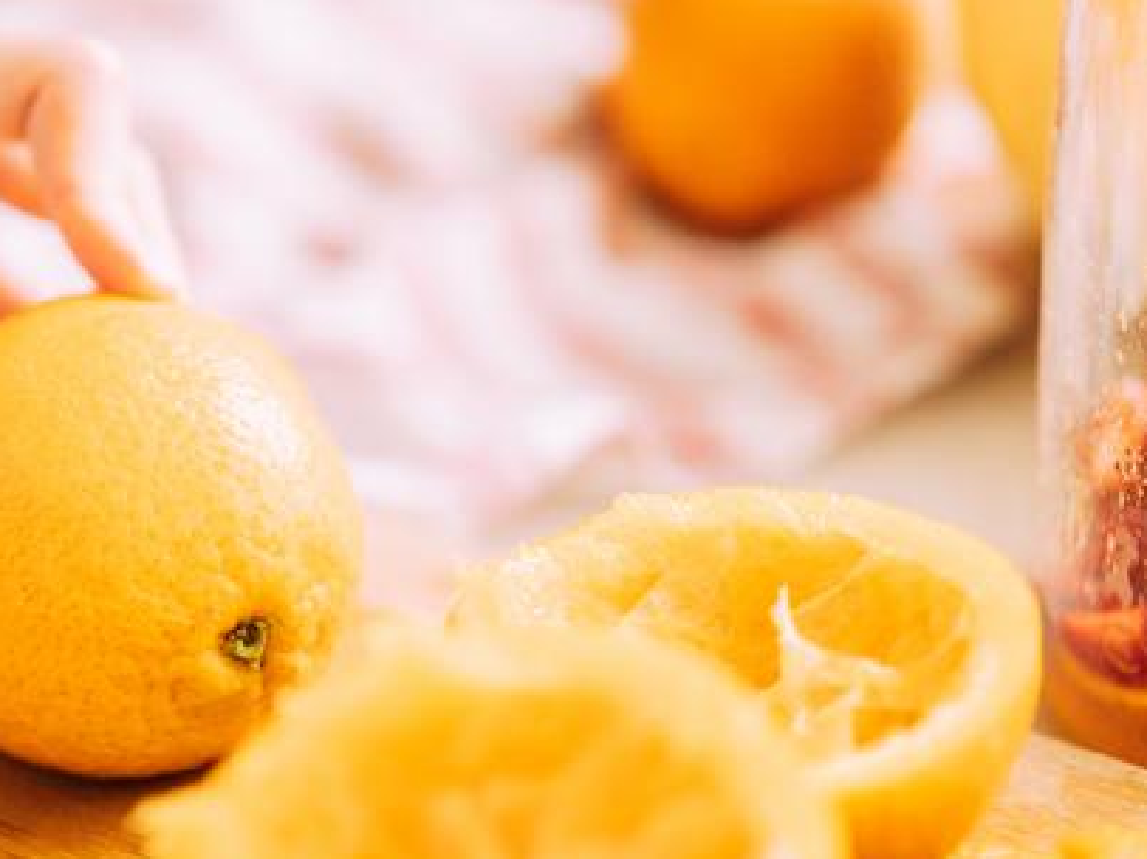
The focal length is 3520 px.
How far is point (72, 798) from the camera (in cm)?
52.4
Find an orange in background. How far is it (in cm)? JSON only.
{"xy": [778, 46], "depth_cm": 74.5}
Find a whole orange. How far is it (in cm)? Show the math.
Position in the image: (122, 535)
Edges: (55, 767), (190, 309)
Apparent size = sqrt((190 - 55)^2 + (767 - 309)^2) = 477 px
Real size: about 6.8 cm
Depth = focal length * real size / apparent size = 3520 * 6.8 / 477 = 50.2 cm
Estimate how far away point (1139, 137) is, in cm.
52.4
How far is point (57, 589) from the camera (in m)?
0.493
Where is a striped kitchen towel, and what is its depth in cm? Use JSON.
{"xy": [490, 179], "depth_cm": 84.4}
